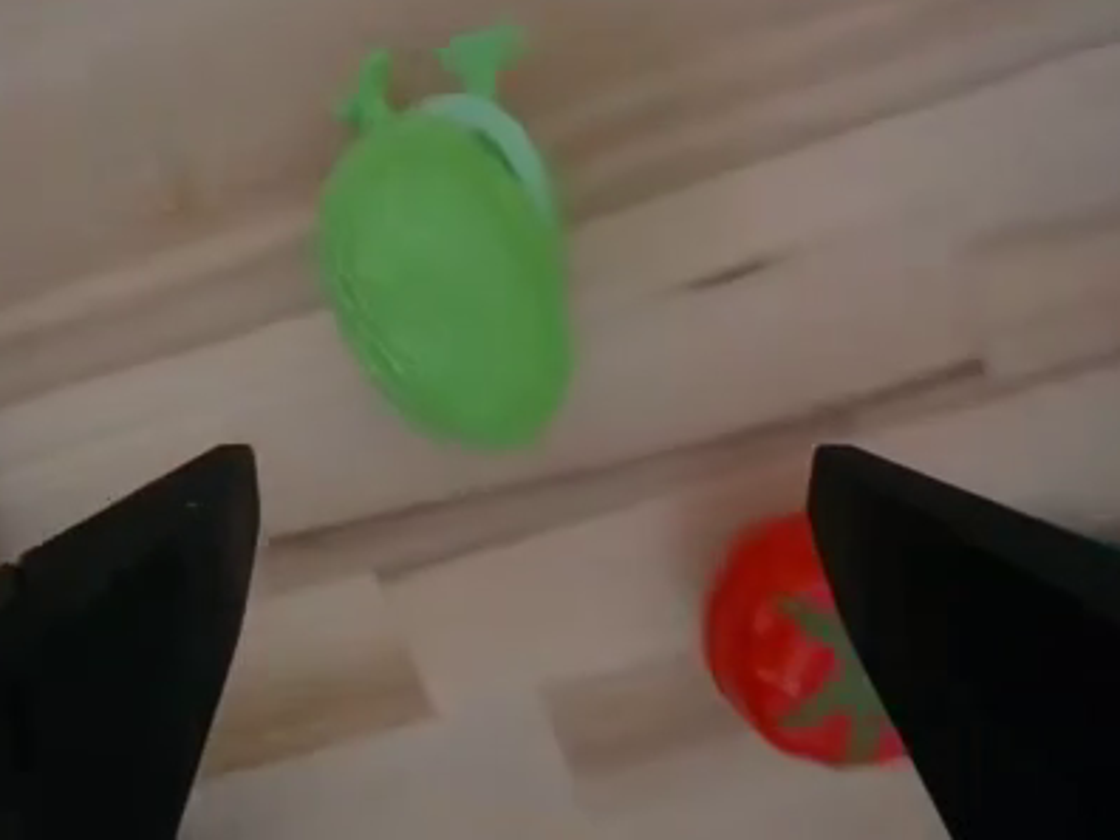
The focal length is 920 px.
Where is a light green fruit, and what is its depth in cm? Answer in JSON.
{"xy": [445, 289], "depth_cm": 17.7}
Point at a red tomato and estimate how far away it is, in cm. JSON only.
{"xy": [804, 646], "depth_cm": 18.5}
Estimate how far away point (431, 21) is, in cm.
20.1
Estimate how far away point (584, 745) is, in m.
0.246
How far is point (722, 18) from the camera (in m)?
0.198
